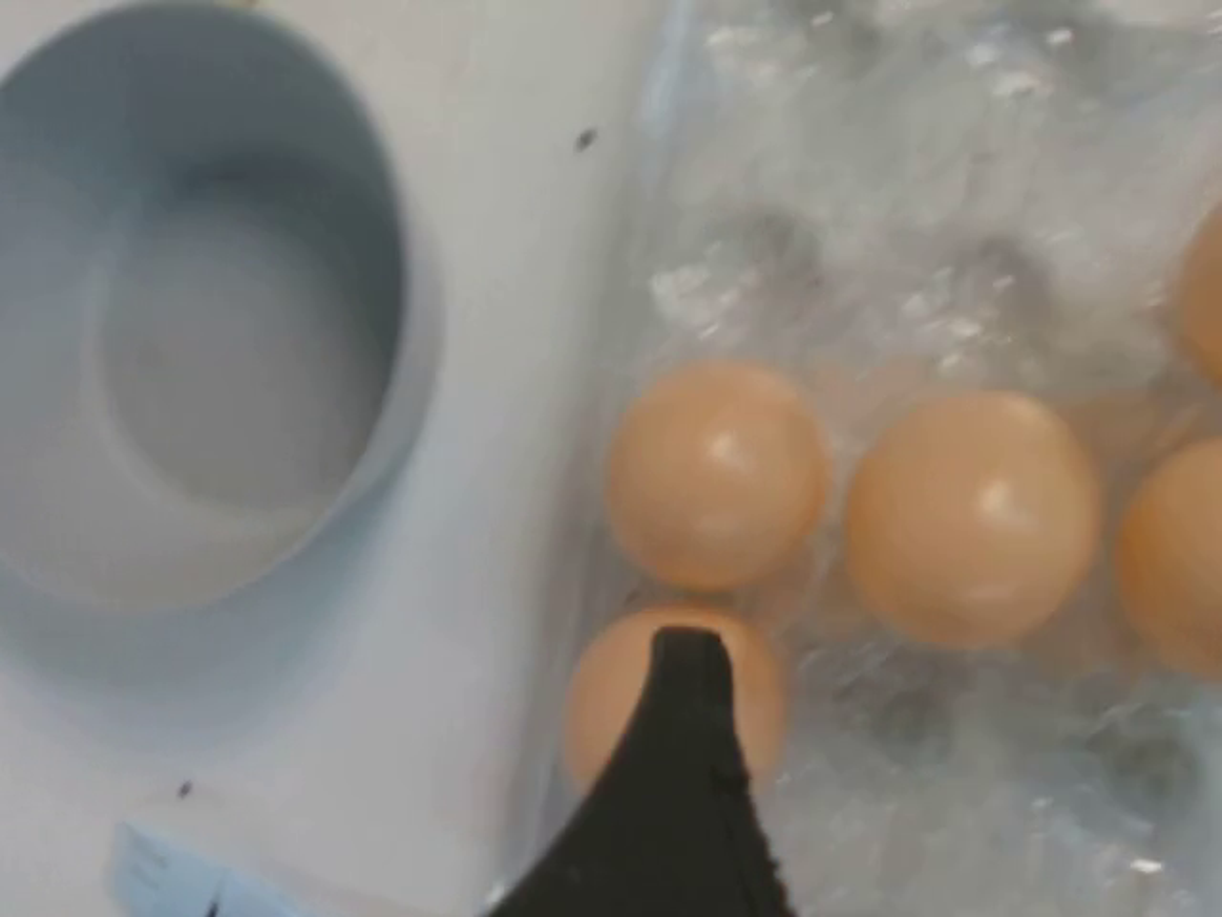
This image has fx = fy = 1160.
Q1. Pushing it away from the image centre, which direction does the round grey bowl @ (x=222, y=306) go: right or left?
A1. Left

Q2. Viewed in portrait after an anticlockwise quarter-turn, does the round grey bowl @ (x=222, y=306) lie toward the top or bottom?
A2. Bottom

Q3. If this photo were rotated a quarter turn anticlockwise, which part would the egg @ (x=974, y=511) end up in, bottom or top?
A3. Top

